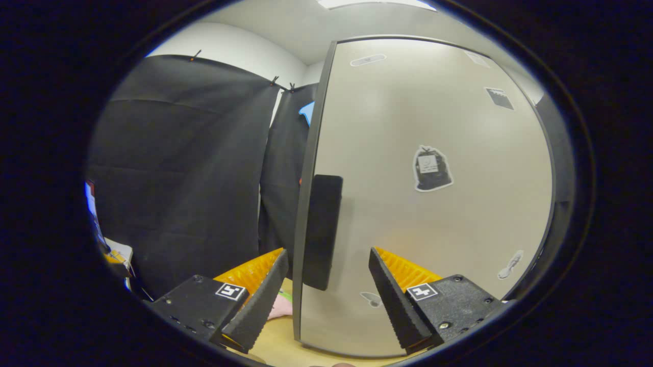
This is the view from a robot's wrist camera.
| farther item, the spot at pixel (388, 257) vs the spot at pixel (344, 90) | the spot at pixel (344, 90) |
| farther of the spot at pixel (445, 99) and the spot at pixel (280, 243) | the spot at pixel (280, 243) |
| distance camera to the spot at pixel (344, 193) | 196 mm |
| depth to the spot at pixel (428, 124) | 153 mm |
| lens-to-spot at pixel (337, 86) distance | 217 mm |
